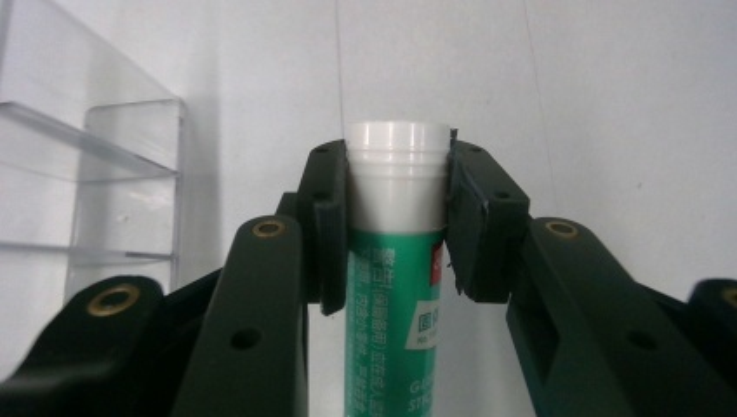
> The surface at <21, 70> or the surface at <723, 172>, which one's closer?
The surface at <723, 172>, I think.
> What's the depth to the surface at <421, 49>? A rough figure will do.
I'd estimate 183 mm.
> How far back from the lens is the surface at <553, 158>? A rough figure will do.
It's about 165 mm away.
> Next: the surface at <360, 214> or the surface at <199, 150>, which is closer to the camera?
The surface at <360, 214>, it seems.
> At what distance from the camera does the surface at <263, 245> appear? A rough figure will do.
I'd estimate 73 mm.
